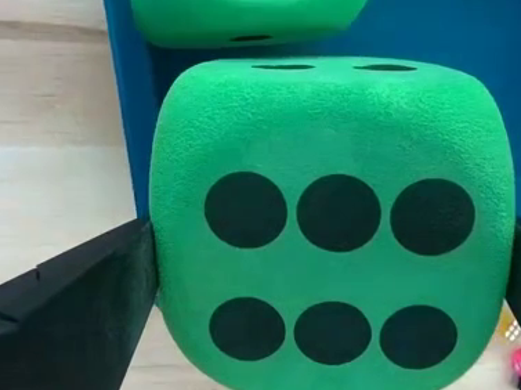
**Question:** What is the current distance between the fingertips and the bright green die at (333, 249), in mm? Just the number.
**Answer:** 17

